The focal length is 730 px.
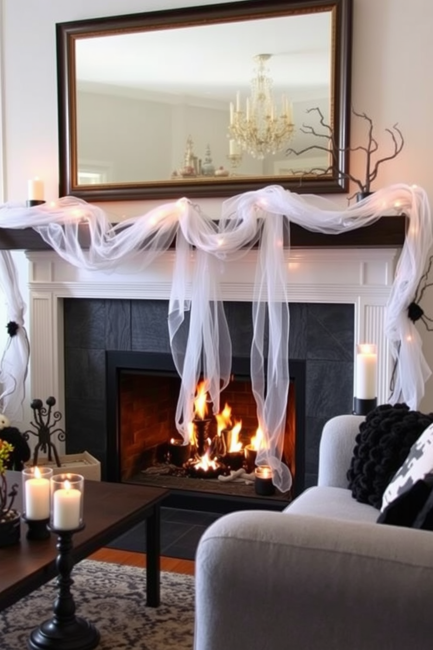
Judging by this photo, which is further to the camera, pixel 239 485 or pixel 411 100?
pixel 239 485

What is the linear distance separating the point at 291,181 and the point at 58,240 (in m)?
1.05

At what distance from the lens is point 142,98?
3357 mm

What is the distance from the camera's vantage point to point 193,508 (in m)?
3.39

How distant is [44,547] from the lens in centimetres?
201

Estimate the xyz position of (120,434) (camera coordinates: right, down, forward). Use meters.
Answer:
(-0.46, 0.53, 3.53)

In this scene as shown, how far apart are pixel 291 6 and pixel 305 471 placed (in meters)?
1.97

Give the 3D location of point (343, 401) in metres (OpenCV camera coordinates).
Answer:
(0.54, 0.33, 3.10)

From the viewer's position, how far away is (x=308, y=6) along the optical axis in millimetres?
3016

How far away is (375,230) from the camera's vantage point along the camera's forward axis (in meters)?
2.80

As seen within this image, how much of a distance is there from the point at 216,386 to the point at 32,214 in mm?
1111

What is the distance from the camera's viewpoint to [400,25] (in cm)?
294

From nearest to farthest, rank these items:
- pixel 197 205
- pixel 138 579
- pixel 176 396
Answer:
1. pixel 138 579
2. pixel 197 205
3. pixel 176 396

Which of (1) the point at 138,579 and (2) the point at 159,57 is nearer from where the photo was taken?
(1) the point at 138,579

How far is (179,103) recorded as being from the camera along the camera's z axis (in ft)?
10.8

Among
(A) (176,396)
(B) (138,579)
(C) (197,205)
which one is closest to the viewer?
(B) (138,579)

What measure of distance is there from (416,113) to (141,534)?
81.9 inches

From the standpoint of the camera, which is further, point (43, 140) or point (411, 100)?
point (43, 140)

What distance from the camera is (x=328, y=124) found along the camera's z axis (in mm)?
3051

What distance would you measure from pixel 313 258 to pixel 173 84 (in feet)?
3.42

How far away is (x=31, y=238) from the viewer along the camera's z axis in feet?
10.7

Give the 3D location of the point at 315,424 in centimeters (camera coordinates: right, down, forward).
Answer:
(43, 43, 314)

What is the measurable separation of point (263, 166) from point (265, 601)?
86.2 inches
